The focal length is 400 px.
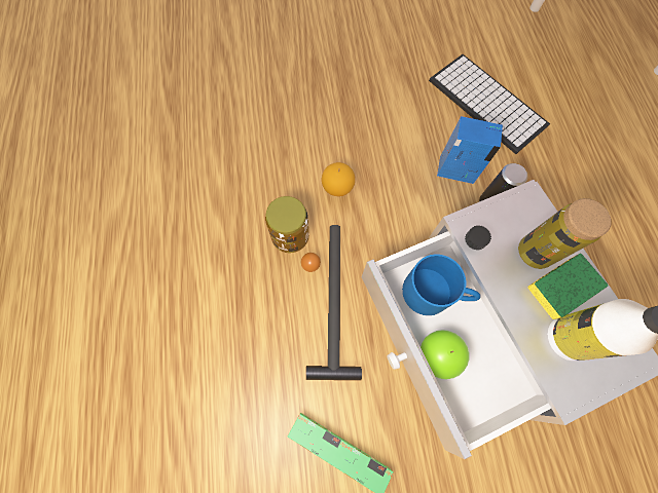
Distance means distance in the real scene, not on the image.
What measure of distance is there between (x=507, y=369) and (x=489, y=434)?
0.144 meters

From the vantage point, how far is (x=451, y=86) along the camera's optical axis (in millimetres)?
1033

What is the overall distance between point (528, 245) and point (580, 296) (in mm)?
104

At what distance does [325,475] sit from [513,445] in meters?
0.366

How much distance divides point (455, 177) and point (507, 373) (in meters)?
0.465

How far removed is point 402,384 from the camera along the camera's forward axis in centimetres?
79.6

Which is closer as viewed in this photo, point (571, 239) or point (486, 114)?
point (571, 239)

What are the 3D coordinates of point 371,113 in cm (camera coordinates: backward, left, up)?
(-102.0, -11.0, 34.3)

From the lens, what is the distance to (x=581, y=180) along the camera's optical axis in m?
0.965

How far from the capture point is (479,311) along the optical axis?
0.723m

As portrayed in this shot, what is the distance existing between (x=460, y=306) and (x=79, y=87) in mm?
1075

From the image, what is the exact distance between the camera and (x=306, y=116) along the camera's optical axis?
39.86 inches

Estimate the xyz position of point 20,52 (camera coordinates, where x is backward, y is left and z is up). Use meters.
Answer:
(-1.064, 0.831, 0.521)

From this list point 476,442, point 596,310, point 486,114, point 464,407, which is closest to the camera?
point 596,310

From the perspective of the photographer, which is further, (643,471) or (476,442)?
(643,471)

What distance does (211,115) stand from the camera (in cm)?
100.8

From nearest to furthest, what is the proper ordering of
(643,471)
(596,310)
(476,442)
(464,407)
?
(596,310), (476,442), (464,407), (643,471)

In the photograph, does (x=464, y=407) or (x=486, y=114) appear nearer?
(x=464, y=407)

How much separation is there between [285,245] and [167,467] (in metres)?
0.475

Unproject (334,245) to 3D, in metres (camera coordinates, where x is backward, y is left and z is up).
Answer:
(-0.867, -0.012, 0.001)

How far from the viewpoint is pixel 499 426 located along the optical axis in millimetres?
596

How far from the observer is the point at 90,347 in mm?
808

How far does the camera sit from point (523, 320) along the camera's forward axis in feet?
2.004
